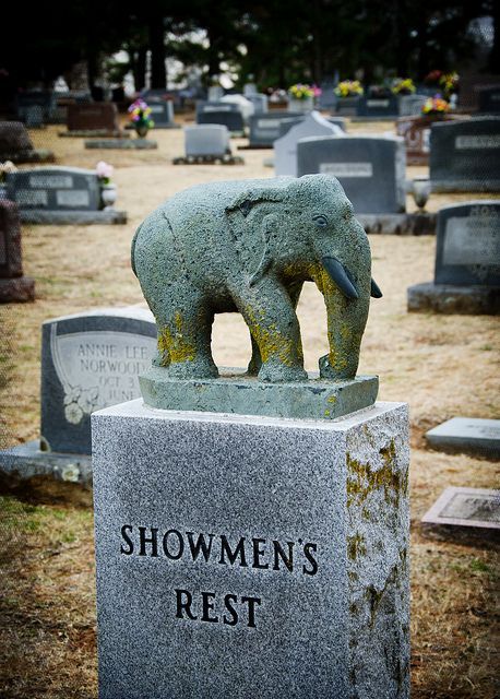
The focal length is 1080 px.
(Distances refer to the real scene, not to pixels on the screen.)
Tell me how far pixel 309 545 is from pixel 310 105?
32880mm

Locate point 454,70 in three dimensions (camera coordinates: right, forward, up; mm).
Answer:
(10085, 53000, 13743)

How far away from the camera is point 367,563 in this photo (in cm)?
362

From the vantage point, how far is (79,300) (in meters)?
12.0

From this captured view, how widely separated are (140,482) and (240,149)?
23.8m

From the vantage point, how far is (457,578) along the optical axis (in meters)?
5.20

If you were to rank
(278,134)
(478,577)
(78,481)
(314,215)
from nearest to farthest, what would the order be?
(314,215) → (478,577) → (78,481) → (278,134)

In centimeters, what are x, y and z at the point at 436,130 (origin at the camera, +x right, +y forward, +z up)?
(320, 1848, 376)

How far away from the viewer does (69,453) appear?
264 inches

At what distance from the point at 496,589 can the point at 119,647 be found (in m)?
2.02

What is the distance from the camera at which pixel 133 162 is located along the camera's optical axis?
80.6 ft

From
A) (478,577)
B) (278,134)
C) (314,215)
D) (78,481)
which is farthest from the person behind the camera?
(278,134)

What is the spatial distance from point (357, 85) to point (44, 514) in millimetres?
36330

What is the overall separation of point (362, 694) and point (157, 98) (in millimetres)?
39585

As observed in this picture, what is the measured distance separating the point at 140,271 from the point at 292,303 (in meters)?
0.57

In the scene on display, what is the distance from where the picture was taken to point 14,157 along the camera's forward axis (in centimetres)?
2412

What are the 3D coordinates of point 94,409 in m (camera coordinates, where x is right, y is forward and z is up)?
(-0.95, 6.60, -0.36)

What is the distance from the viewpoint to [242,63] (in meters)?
54.1

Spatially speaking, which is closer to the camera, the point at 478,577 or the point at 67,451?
the point at 478,577

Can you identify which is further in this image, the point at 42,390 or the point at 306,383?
the point at 42,390

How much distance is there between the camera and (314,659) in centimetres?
358

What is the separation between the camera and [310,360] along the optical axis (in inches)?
364

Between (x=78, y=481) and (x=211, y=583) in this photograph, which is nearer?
(x=211, y=583)
